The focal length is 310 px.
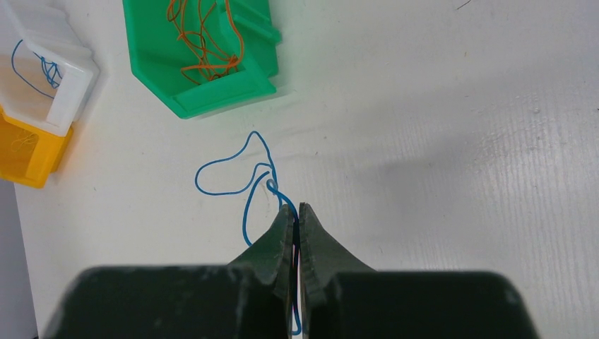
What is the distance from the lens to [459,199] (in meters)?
0.23

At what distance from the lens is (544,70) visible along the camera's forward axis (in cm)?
20.1

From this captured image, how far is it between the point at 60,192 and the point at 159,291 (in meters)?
0.64

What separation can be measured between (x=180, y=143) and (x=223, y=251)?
0.461ft

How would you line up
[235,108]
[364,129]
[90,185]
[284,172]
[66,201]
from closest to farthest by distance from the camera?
[364,129]
[284,172]
[235,108]
[90,185]
[66,201]

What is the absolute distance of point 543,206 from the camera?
0.21 m

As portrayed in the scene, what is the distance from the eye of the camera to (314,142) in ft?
0.94

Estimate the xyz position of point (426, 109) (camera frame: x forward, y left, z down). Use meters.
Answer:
(0.237, -0.099, -0.049)

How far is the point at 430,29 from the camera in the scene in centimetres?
23.2

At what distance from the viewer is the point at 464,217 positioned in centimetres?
23.1

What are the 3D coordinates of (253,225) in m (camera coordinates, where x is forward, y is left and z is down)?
(0.328, 0.050, 0.057)

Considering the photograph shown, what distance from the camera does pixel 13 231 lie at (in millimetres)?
643

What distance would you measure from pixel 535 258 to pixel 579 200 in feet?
0.16

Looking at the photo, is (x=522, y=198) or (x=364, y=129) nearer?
(x=522, y=198)

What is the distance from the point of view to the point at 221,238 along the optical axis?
350mm

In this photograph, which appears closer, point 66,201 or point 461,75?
point 461,75

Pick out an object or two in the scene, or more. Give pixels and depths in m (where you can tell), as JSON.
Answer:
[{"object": "blue curly wire", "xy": [245, 215]}, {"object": "tabletop", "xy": [459, 141], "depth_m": 0.228}]

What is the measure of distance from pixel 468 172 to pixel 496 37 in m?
0.10
